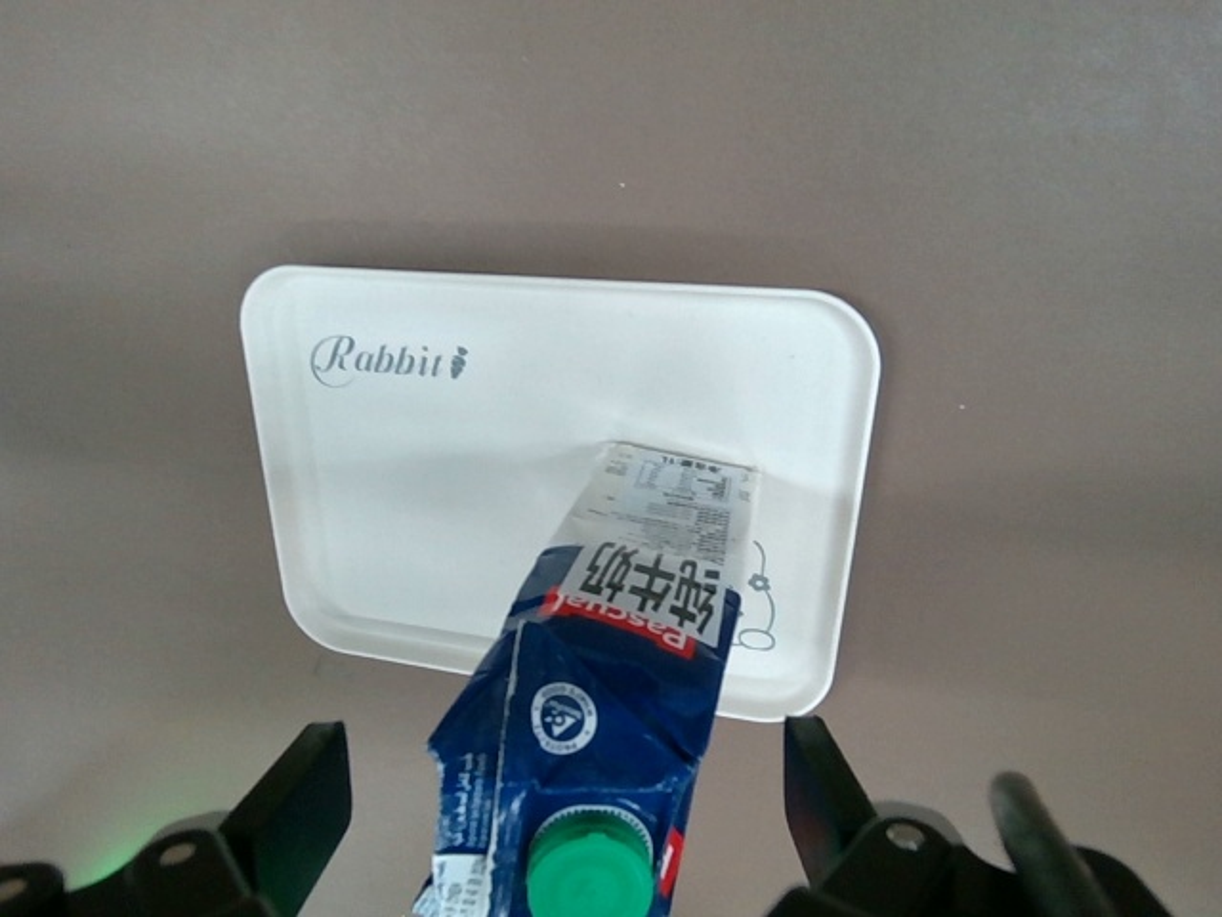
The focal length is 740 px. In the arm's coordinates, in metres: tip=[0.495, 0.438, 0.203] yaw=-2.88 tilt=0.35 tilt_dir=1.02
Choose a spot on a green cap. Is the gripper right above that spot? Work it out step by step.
Green cap: at (592, 864)
Where the gripper would land: (595, 667)
Gap right in the picture ≈ 0.007 m
Gap up in the picture ≈ -0.027 m
Picture right, in the arm's axes = (cos(yaw), sin(yaw)) = (cos(-2.88), sin(-2.88)) = (-0.966, -0.259)
Picture up, in the arm's axes = (-sin(yaw), cos(yaw)) = (0.259, -0.966)
Move = gap right × picture right + gap up × picture up = 0.007 × (-0.966, -0.259) + (-0.027) × (0.259, -0.966) = (-0.014, 0.024) m
New position = tip + move = (0.495, 0.438) + (-0.014, 0.024) = (0.481, 0.462) m
Length of the move = √((-0.014)² + 0.024²) = 0.028 m
Lined up (within 0.02 m)? 0.028 ≥ 0.02, so no
